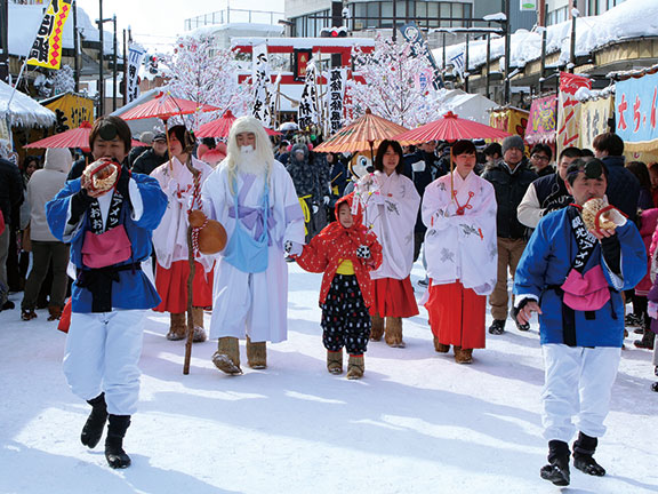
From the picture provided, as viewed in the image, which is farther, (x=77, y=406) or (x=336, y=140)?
(x=336, y=140)

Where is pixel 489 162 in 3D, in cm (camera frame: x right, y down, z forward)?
(160, -84, 784)

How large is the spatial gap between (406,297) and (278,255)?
57.3 inches

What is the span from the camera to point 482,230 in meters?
6.32

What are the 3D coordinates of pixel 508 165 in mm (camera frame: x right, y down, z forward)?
(1726, -784, 7544)

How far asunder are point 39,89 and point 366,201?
64.6 feet

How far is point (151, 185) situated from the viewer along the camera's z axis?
393 cm

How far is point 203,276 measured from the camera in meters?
6.93

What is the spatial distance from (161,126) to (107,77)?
898 inches

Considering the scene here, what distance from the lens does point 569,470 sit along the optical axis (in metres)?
3.67

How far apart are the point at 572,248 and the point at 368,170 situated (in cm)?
352

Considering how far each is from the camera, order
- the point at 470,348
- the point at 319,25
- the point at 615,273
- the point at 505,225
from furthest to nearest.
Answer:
the point at 319,25, the point at 505,225, the point at 470,348, the point at 615,273

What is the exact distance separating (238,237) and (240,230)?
2.1 inches

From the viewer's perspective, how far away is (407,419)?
15.6 ft

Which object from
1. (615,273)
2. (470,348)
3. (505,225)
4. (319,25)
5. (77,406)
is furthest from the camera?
(319,25)

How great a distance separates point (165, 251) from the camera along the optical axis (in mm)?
6664

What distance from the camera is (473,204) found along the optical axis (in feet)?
20.6

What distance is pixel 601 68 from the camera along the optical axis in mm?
16505

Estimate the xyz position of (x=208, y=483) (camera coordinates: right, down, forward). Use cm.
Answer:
(-57, 111, 368)

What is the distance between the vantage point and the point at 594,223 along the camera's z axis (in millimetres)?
3606

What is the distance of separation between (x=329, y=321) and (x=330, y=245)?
57 cm

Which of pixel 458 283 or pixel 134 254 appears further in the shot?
pixel 458 283

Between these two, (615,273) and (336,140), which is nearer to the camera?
(615,273)
